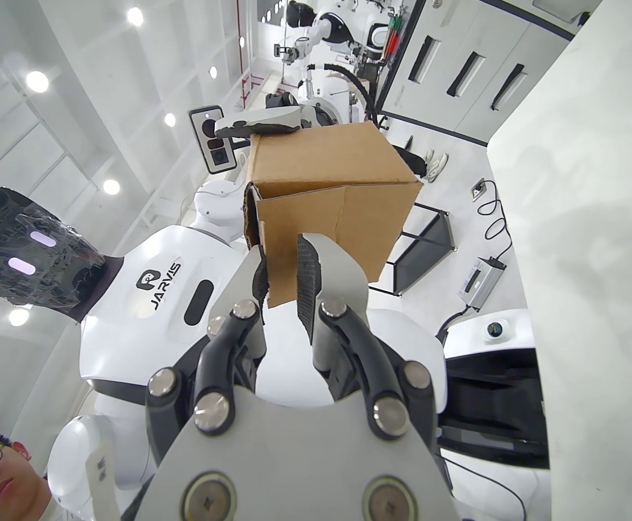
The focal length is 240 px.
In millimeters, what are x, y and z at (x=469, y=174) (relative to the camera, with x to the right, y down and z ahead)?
(1155, -584, 1670)

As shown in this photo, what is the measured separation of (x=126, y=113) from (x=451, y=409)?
17.683 feet

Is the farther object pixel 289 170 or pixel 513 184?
pixel 513 184

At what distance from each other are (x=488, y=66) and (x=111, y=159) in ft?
16.272

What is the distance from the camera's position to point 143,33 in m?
3.599

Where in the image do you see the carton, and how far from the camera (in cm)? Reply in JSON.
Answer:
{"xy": [335, 163], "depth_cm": 12.5}

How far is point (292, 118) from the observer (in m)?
0.152

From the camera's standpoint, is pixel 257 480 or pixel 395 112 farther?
pixel 395 112

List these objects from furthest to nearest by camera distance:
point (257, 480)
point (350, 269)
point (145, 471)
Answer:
point (145, 471)
point (350, 269)
point (257, 480)

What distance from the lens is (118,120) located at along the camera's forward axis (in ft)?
11.986

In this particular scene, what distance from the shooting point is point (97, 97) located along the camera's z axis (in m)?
3.318

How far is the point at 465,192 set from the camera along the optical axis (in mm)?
1671

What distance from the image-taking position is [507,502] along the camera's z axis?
0.539 m

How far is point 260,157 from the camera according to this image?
130 mm

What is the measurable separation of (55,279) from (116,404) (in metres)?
0.221

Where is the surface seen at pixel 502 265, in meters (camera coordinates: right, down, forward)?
(0.983, 0.051, 1.174)

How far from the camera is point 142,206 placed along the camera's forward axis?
166.99 inches

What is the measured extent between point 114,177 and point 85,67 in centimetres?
159.6
